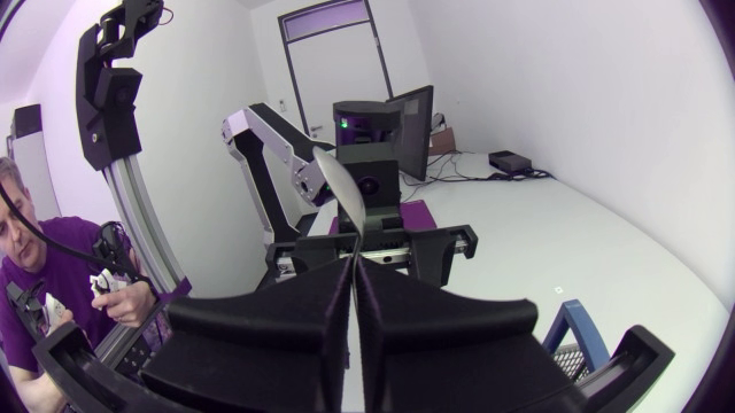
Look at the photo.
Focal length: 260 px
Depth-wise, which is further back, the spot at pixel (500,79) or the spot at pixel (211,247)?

I'd go with the spot at pixel (211,247).

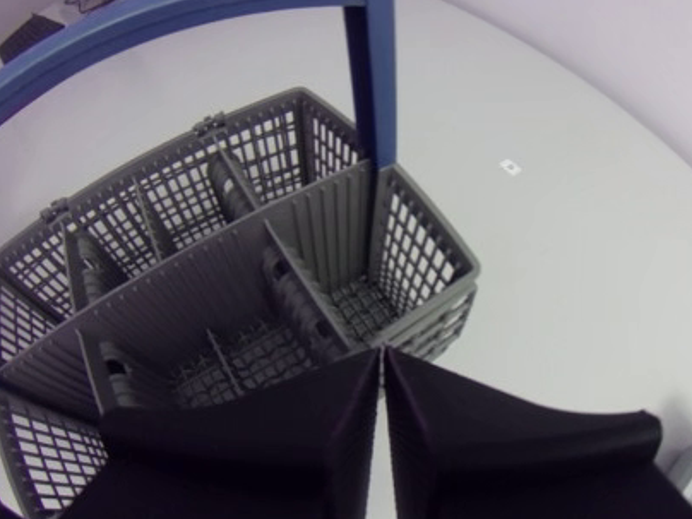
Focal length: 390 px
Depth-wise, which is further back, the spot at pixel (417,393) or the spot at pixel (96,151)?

I'd go with the spot at pixel (96,151).

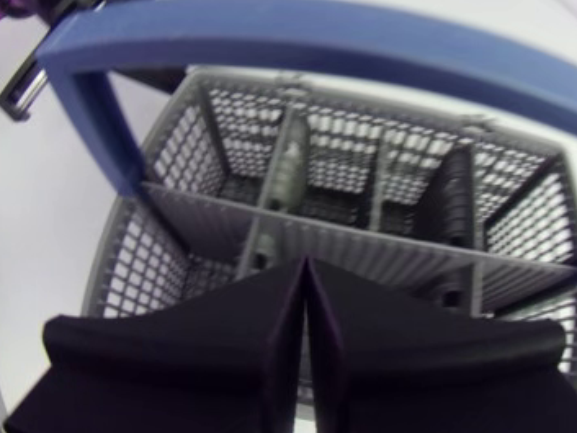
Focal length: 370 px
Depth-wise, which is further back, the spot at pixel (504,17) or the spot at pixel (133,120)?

I'd go with the spot at pixel (504,17).

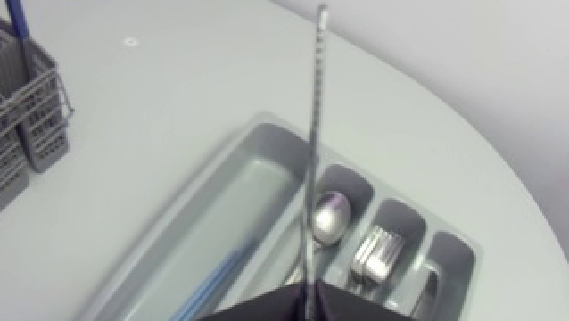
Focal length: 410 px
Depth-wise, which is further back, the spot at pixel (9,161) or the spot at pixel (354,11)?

I'd go with the spot at pixel (354,11).

